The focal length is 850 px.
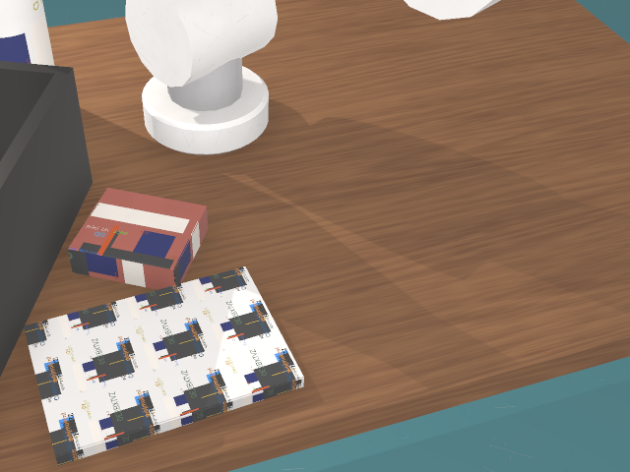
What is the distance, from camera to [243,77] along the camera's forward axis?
0.84m

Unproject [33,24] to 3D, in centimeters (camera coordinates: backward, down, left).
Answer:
(-75.5, -19.1, 25.3)

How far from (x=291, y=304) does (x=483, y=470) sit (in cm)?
74.6

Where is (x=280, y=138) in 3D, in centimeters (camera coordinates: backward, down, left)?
(-82.5, -9.5, 3.4)

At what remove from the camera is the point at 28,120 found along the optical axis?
0.62m

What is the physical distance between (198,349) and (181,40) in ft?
0.89

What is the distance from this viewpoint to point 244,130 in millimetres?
794

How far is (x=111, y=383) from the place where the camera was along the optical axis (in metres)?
0.59

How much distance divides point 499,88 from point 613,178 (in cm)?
17.1

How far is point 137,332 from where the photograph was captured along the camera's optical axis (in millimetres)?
620

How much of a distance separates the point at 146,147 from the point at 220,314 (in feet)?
0.78

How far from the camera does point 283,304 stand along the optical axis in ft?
2.17

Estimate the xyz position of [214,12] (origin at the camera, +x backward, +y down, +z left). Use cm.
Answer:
(-72.1, -19.1, 8.6)

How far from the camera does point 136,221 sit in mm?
685

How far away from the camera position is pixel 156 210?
0.69 m

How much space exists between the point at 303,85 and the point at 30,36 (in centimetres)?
28.2

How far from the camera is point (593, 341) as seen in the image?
0.65 meters
